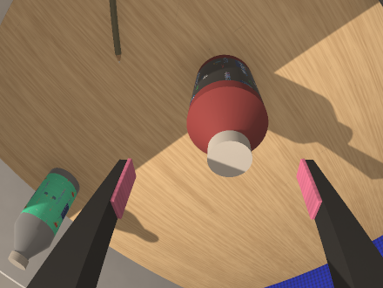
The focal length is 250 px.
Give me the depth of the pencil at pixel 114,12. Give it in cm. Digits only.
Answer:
24.1
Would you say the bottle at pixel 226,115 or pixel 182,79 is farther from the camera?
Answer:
pixel 182,79
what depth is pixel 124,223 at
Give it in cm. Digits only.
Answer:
45.9
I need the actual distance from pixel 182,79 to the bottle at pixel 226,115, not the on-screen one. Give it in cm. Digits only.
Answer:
13.5
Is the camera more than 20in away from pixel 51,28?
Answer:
No.
